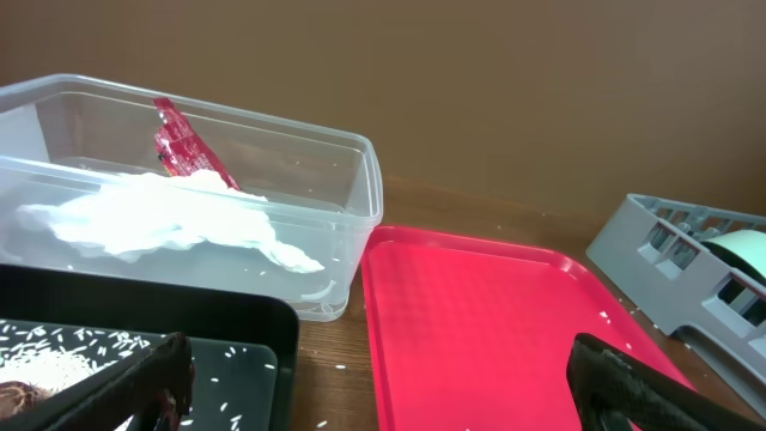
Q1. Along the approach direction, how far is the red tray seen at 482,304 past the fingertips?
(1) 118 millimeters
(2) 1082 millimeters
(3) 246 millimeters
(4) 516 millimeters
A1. 3

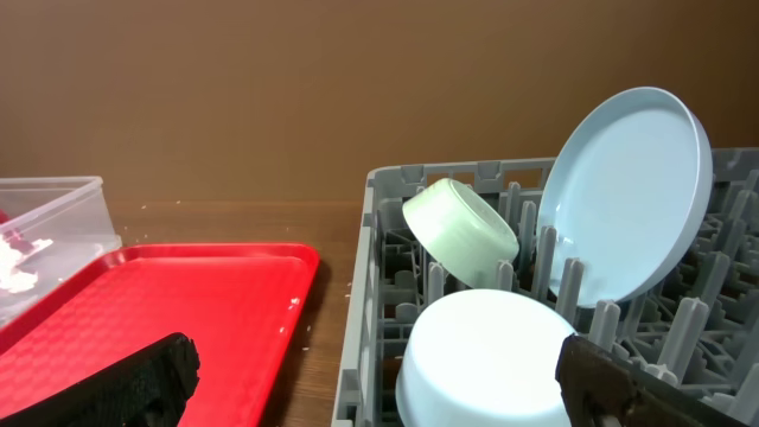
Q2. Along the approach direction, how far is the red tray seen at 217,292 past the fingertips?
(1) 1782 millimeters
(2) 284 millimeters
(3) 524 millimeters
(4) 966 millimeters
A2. 2

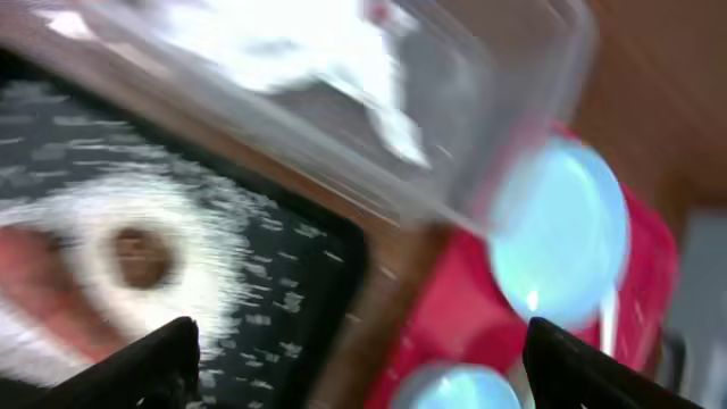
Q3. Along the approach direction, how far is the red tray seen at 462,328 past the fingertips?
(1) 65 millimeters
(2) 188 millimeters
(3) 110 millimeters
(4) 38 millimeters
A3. 2

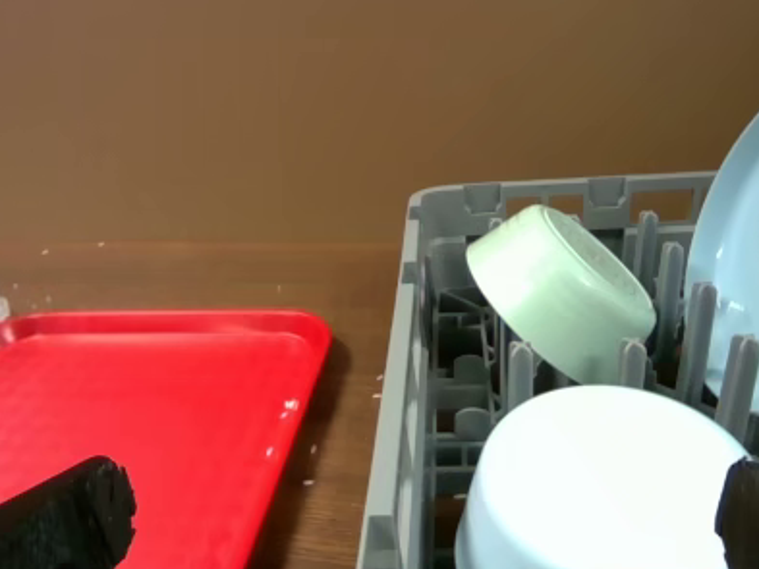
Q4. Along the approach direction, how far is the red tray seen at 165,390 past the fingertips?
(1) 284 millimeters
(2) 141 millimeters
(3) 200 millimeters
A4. 1

